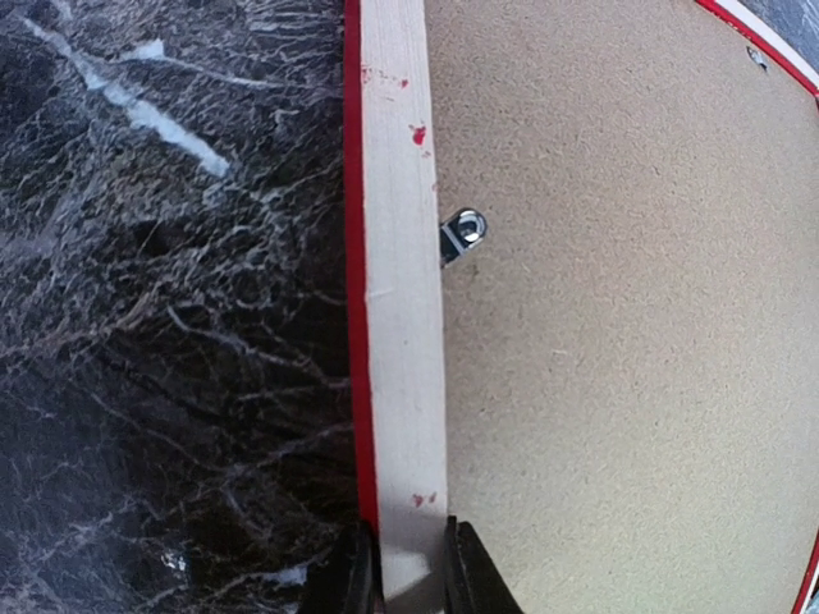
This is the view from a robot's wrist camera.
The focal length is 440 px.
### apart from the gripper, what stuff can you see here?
there's a brown board with a white, red-edged wooden border and shiny metal fittings, lying on a dark marbled surface.

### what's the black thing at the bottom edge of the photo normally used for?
it's a gripper, used for grabbing and holding things.

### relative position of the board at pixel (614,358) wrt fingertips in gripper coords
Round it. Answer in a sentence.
The board at pixel (614,358) is 6 cm to the right, 3 cm up and 4 cm forward.

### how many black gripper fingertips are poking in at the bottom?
there are two of them.

